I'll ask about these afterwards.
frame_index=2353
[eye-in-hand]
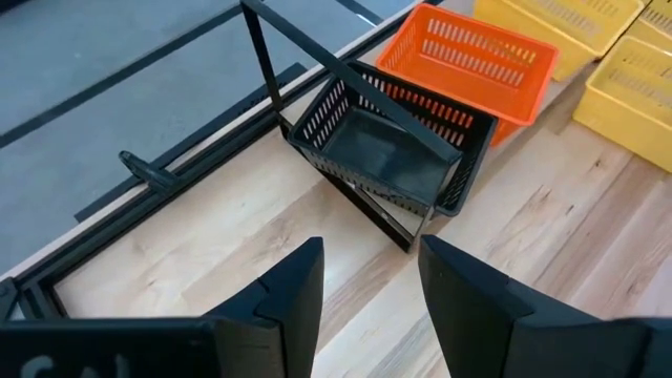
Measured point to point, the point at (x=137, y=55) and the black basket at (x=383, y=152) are 1825 millimetres apart.
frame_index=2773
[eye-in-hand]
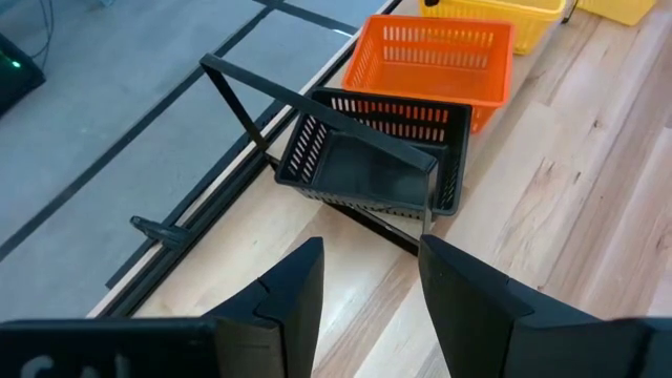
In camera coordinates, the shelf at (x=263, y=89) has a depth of 235 millimetres.
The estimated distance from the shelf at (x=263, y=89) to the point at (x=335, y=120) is 62 millimetres.
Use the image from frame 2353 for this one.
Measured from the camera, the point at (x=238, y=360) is 42 millimetres away.
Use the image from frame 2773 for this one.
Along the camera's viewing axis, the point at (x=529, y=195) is 358 millimetres out.
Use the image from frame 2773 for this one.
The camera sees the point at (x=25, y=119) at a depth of 1899 millimetres.
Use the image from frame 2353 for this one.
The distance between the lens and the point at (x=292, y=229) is 360 millimetres.
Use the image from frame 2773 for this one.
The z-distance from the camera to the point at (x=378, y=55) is 416 millimetres.
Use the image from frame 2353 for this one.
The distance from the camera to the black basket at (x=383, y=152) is 357 millimetres.
